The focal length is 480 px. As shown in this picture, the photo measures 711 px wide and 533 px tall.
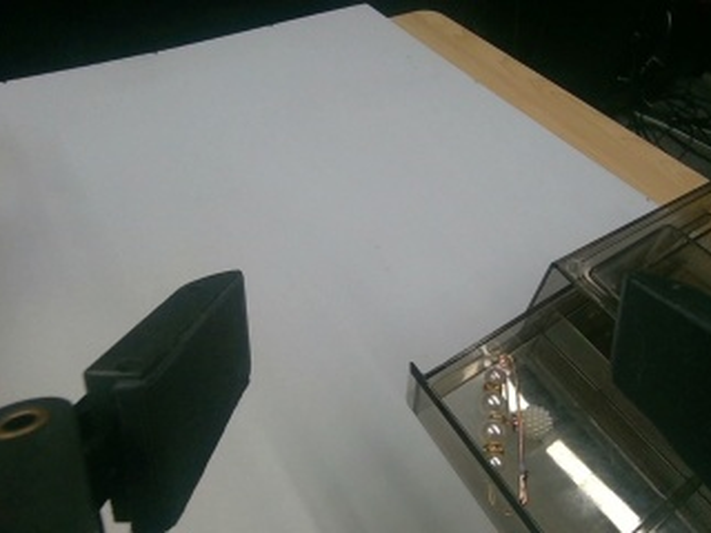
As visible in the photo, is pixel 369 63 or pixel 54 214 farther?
pixel 369 63

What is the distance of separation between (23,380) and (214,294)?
9.18 inches

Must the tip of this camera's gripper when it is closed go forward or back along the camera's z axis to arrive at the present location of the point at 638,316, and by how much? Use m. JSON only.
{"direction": "back", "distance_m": 0.026}

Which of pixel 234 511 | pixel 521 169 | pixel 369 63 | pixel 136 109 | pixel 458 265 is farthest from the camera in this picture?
pixel 369 63

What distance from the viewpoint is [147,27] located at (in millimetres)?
531

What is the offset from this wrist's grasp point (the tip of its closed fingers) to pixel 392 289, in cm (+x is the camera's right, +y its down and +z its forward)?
(0.9, 0.8, 18.8)

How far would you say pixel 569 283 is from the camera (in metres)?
0.176

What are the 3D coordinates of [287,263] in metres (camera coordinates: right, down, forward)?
(-0.043, -0.002, 0.312)

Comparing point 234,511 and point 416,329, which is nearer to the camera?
point 234,511

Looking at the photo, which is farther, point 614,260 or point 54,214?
point 54,214

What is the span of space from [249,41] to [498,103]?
0.263m

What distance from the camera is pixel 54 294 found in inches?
11.50

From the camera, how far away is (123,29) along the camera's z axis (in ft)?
1.718

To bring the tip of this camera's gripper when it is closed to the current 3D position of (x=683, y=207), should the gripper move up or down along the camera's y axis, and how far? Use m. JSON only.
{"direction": "up", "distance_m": 0.032}

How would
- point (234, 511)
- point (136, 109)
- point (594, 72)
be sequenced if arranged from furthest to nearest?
point (594, 72), point (136, 109), point (234, 511)

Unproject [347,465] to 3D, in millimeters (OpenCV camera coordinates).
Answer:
(-3, 95, 231)

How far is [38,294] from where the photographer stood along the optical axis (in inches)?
11.49

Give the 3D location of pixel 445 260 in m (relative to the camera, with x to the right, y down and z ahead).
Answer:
(0.060, -0.004, 0.317)

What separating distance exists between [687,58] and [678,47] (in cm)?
6.7

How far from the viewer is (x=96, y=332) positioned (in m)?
0.276

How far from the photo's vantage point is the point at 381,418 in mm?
246

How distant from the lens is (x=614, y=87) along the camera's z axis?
5.370 ft

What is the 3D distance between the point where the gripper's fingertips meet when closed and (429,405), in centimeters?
6.1

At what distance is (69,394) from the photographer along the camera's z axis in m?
0.252

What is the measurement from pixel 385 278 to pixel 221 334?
0.745 feet

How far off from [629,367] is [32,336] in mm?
295

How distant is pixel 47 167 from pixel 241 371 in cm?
35.4
